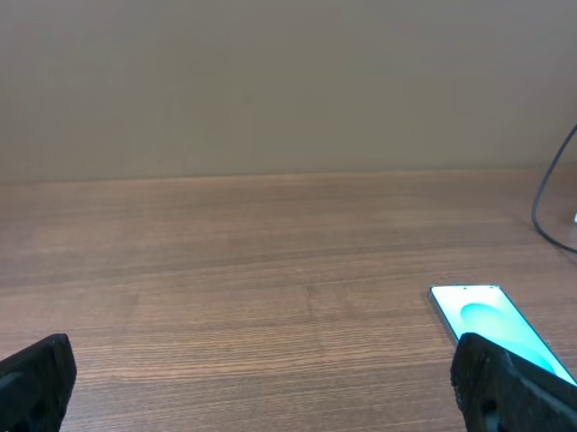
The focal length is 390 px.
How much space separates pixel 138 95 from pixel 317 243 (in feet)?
1.11

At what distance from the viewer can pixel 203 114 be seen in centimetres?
58.4

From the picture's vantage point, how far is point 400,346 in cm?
33.0

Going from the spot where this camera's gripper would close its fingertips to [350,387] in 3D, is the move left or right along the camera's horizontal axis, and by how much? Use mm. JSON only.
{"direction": "right", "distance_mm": 52}

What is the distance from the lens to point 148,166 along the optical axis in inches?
24.02

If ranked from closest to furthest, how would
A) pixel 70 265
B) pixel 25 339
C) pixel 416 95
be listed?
1. pixel 25 339
2. pixel 70 265
3. pixel 416 95

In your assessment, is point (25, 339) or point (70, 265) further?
point (70, 265)

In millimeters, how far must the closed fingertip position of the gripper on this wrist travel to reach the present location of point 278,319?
264

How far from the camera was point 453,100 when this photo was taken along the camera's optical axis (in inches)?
24.93

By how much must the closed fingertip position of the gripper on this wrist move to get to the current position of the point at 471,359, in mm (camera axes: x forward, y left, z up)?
(-5, -48, 1)

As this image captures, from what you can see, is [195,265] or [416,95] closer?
[195,265]

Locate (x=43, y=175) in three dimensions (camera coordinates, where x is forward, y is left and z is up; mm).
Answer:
(591, 387, 64)

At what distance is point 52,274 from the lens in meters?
0.40

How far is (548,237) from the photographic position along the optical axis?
0.49 m

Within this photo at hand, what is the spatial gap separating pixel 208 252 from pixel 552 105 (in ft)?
2.02

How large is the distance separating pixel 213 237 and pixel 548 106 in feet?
1.95

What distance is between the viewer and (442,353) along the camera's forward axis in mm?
325

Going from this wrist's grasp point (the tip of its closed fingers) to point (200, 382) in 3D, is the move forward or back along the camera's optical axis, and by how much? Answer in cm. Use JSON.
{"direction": "forward", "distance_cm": 19.5}

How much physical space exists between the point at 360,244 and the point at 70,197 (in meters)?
0.42

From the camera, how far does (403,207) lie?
55.3cm

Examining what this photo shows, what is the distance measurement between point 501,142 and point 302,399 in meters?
0.59

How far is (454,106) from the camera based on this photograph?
2.094ft

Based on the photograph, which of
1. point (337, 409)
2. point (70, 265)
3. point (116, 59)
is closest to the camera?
point (337, 409)

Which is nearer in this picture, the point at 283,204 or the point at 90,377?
the point at 90,377

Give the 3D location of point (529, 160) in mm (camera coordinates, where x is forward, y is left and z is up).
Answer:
(710, -426, 99)

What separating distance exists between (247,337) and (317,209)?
0.25 meters

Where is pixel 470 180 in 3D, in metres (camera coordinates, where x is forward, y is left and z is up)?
(0.639, -0.291, 0.057)
